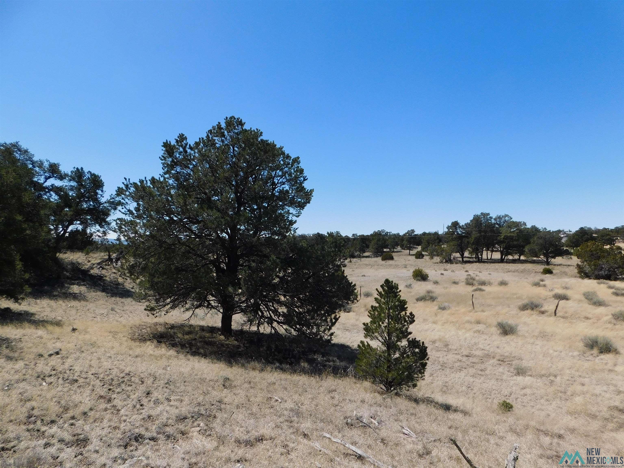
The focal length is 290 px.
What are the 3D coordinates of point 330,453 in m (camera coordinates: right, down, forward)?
(0.38, 4.54, 5.96)

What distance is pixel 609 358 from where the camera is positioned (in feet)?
52.0

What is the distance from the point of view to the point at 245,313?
13.3 metres

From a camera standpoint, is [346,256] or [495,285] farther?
[495,285]

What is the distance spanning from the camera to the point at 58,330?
512 inches

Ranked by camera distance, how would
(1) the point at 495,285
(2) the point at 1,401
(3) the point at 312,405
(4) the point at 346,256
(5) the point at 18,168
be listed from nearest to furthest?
(2) the point at 1,401 < (3) the point at 312,405 < (4) the point at 346,256 < (5) the point at 18,168 < (1) the point at 495,285

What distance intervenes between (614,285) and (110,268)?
57.9 metres

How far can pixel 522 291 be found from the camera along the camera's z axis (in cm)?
3275

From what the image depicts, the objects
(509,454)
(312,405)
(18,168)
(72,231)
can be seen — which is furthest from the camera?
(72,231)

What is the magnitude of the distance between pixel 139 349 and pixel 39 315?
10167 mm

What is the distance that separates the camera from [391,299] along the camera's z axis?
437 inches

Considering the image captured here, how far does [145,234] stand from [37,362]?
6.17 metres

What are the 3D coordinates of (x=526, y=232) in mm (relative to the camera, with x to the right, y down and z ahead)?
(56030, -504, 75375)

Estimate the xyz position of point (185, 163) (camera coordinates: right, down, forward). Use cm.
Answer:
(-626, -349, 1429)

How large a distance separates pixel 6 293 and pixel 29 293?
33.5 ft

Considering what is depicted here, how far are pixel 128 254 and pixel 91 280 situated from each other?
2102 centimetres

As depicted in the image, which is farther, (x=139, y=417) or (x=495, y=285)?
(x=495, y=285)

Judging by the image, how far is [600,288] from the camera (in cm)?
3172

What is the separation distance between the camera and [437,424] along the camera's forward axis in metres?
8.21

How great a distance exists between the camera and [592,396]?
11867 mm

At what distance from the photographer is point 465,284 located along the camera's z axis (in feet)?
130

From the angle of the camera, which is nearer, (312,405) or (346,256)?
(312,405)

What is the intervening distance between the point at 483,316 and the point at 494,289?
40.9 feet
